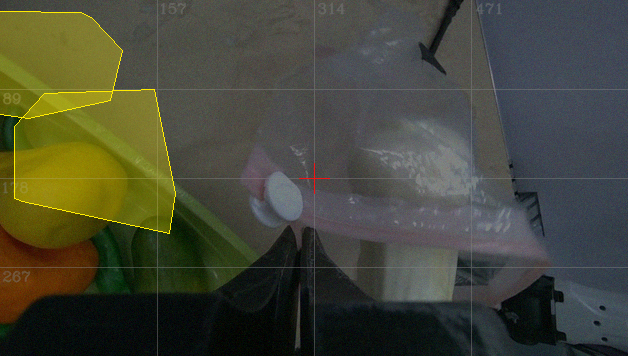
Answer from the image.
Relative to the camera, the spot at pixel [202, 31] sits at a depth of 328 mm.
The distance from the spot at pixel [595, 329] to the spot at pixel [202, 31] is 526 mm.
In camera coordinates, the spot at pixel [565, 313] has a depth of 362 mm.
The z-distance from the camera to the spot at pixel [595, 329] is 344 mm.
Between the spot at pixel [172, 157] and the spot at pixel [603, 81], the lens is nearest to the spot at pixel [172, 157].
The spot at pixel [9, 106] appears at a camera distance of 230 mm.
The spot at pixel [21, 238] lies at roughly 191 mm from the camera.
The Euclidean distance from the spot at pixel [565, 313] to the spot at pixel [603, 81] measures 399 mm.
